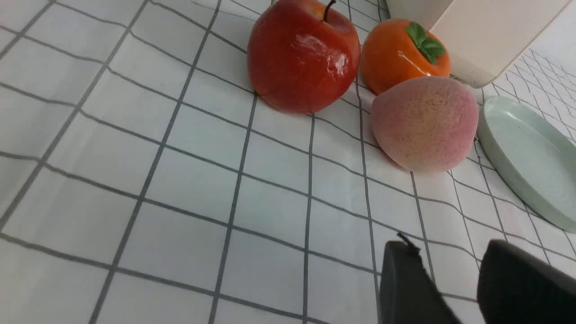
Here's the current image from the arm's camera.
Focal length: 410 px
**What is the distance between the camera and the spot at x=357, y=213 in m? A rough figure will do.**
about 0.28 m

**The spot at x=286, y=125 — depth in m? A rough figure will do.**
about 0.30 m

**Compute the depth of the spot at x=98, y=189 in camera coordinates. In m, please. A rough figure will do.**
about 0.19 m

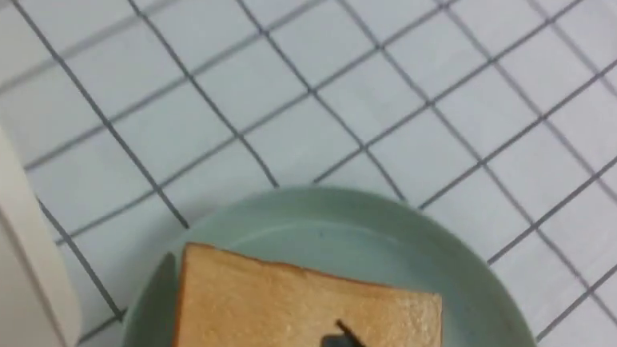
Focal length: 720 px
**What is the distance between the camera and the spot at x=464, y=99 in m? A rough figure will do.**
about 0.41 m

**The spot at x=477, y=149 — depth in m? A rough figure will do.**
about 0.40 m

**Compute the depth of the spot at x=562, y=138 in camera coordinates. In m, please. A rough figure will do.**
about 0.42 m

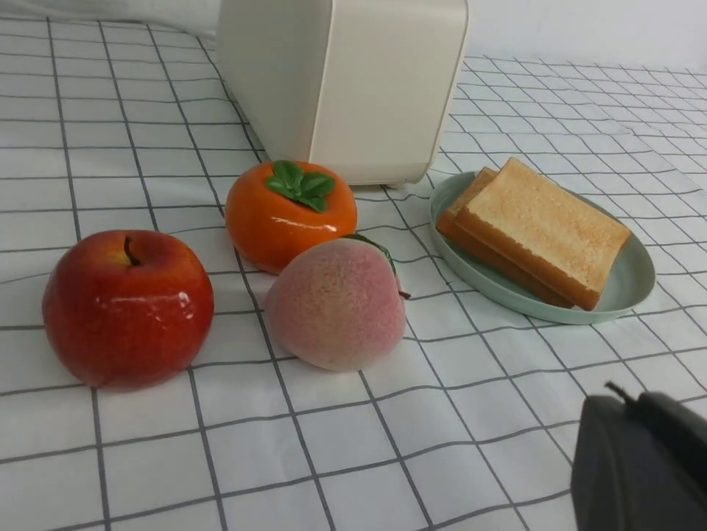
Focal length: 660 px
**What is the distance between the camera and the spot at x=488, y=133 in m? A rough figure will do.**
about 0.70 m

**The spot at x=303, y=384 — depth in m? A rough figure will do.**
about 0.37 m

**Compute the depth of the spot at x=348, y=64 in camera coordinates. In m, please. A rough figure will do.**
about 0.44 m

